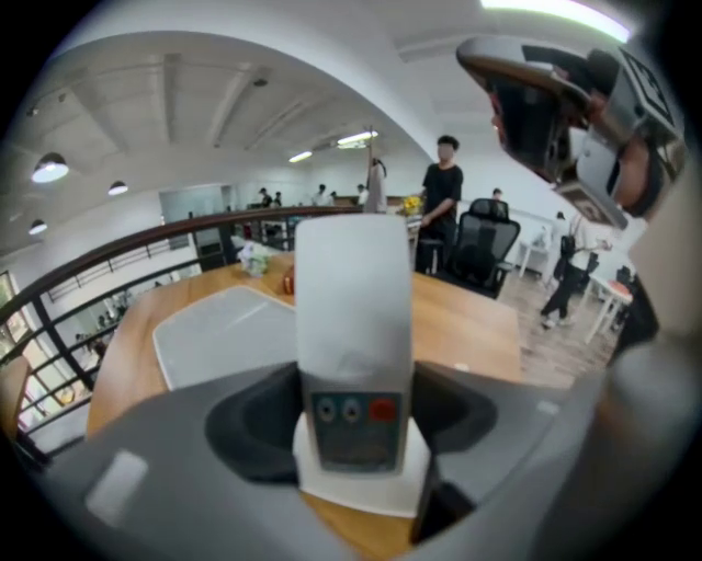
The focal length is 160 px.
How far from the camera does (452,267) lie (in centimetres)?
135.1

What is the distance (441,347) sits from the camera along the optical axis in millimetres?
295

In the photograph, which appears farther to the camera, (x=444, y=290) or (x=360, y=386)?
(x=444, y=290)

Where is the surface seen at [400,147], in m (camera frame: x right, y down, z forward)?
(1.449, -3.993, 4.009)

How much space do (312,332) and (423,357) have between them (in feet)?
0.868

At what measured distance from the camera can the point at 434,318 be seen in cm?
38.3

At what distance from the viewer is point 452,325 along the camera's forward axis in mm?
355

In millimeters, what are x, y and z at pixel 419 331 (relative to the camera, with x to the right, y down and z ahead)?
(149, 110, 342)

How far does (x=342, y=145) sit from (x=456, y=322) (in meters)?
5.110

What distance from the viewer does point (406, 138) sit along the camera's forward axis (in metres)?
1.931

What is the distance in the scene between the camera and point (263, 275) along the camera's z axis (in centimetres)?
57.4

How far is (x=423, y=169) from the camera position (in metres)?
3.959

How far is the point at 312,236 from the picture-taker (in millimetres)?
95

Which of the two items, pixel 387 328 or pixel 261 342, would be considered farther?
pixel 261 342

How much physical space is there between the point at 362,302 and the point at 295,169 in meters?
7.421

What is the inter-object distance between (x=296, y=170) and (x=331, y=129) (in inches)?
107.37

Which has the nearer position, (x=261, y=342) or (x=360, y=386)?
(x=360, y=386)
